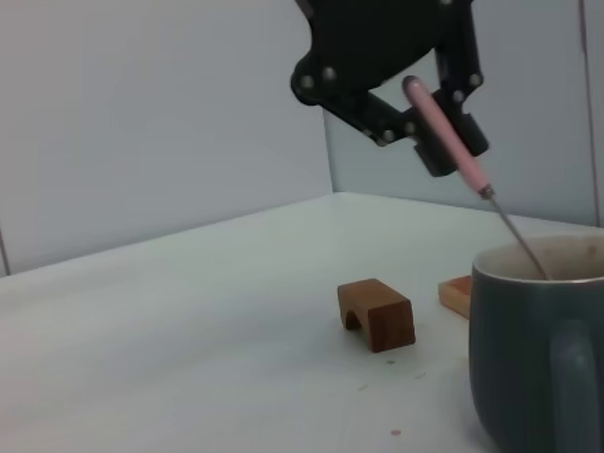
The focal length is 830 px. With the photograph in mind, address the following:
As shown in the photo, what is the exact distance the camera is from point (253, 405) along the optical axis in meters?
0.472

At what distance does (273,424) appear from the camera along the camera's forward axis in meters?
0.445

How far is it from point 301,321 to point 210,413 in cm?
14.4

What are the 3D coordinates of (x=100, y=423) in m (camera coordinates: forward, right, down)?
(0.480, -0.114, 0.112)

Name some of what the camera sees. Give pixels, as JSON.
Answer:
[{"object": "pink spoon", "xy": [446, 136]}]

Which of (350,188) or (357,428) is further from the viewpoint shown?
(350,188)

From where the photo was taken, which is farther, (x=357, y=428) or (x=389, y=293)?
(x=389, y=293)

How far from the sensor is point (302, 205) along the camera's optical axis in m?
1.021

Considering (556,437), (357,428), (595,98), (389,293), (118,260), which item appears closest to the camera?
(556,437)

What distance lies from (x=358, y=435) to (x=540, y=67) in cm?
45.4

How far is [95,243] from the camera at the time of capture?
925 millimetres

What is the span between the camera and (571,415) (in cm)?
31.4

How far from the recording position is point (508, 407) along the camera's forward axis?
0.355m

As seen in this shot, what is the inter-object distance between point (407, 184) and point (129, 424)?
55.1cm

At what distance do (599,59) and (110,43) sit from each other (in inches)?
19.84

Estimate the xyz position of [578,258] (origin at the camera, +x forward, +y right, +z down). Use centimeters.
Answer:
(39.3, 13.0, 1.5)

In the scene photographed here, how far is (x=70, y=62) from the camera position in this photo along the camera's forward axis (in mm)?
884

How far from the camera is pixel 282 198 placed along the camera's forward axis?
1.034 meters
